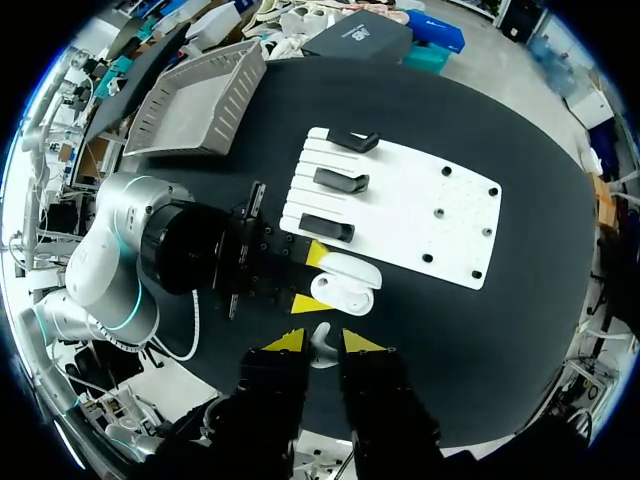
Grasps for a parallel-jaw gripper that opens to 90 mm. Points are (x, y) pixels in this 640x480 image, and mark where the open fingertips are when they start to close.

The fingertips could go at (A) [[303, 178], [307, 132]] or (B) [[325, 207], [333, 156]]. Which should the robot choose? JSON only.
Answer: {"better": "B", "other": "misses"}

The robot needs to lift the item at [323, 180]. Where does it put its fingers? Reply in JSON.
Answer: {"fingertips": [[338, 200], [346, 169]]}

